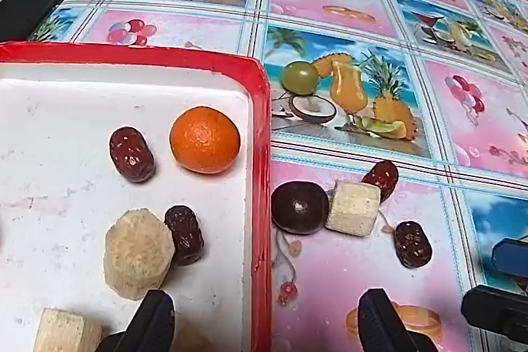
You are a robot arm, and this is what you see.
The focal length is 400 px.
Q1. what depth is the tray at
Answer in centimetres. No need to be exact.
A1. 21 centimeters

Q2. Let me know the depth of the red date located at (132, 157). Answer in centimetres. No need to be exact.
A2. 19 centimeters

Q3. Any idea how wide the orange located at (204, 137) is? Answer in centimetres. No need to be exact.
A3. 4 centimeters

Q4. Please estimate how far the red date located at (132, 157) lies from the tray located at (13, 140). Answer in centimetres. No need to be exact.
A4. 9 centimeters

